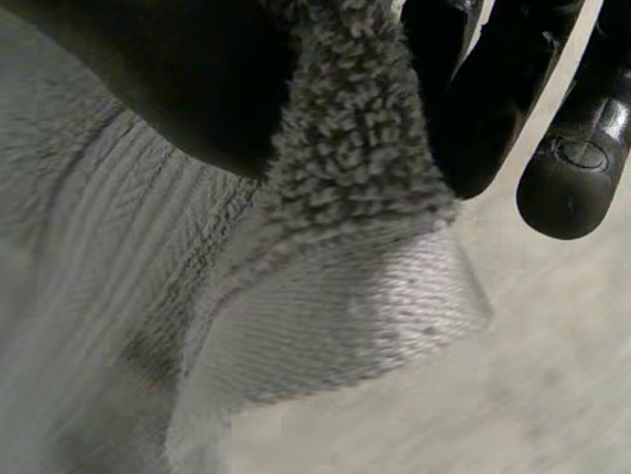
How long would a straight line from the surface at (514, 213) to the surface at (514, 357) be? Use centimeters.
Answer: ~14.4 cm
Please compute the straight-line distance between the surface at (495, 407) and the surface at (28, 431). Use centimeters.
Answer: ~40.5 cm
Need depth of the surface at (495, 407) from the camera. Use centimeters.
Answer: ~54.2 cm
Are the camera and the surface at (514, 357) separated by more than 100 cm? (Y/N)
Answer: N
What depth does the camera see the surface at (569, 442) at? Use centimeters.
Answer: ~53.6 cm
